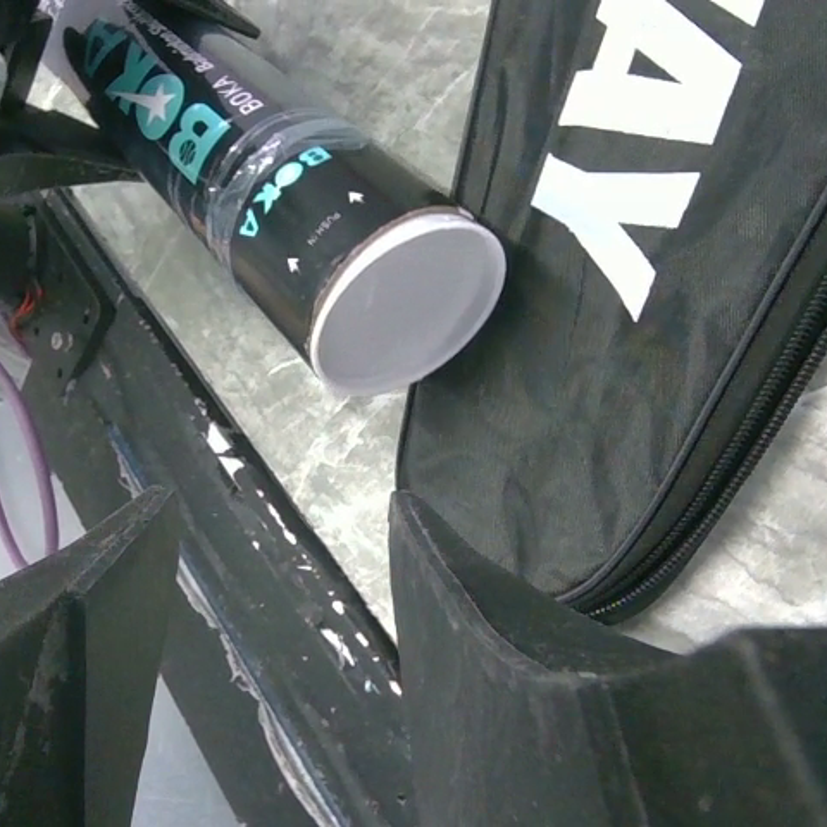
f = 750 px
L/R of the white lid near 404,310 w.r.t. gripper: Right.
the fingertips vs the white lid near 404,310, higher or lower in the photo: Lower.
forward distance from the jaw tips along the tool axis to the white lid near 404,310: 83 millimeters.
